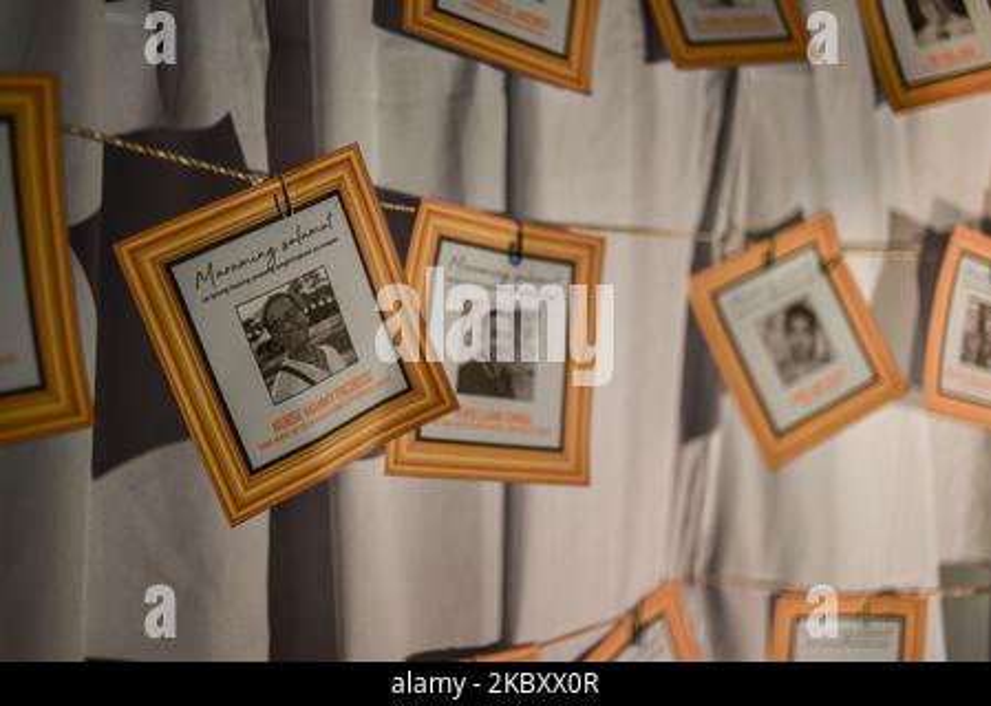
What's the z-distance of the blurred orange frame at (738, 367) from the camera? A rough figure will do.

157 centimeters

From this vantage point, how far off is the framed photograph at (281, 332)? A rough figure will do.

138 centimeters

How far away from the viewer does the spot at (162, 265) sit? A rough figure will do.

133 centimeters

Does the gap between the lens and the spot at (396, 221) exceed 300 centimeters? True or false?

false

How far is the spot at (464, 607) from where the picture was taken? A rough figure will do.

149 centimeters

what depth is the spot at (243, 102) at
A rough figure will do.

137 centimeters

